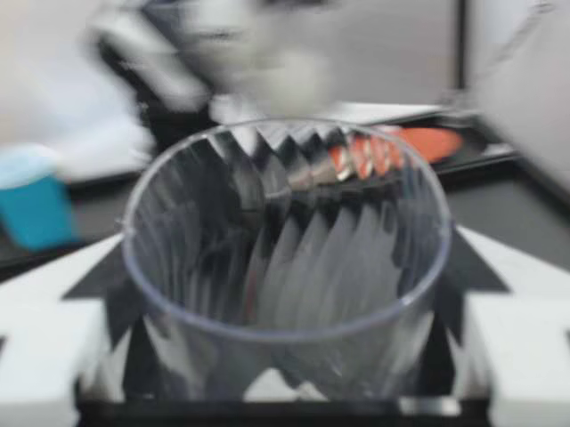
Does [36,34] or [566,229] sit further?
[36,34]

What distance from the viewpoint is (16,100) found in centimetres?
87.2

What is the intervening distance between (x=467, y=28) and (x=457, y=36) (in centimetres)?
2.3

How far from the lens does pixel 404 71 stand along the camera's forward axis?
3.118 ft

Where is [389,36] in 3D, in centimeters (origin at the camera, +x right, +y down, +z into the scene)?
(17.5, -30.3, 92.3)

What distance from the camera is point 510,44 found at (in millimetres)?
767

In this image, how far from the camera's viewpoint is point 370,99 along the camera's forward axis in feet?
3.273

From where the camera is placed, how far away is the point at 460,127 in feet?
2.917

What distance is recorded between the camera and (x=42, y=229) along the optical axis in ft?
2.250

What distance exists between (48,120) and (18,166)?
27.0 cm

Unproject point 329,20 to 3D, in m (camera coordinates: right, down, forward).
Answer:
(0.077, -0.334, 0.937)

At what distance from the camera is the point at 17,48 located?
82.7 cm

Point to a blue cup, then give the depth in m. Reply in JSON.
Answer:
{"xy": [36, 199], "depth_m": 0.666}

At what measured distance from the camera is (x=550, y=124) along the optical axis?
0.738m

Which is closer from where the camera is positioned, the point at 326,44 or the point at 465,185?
the point at 465,185

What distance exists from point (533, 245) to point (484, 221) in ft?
0.213

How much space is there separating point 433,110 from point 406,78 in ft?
0.253

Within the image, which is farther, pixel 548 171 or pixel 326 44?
pixel 326 44
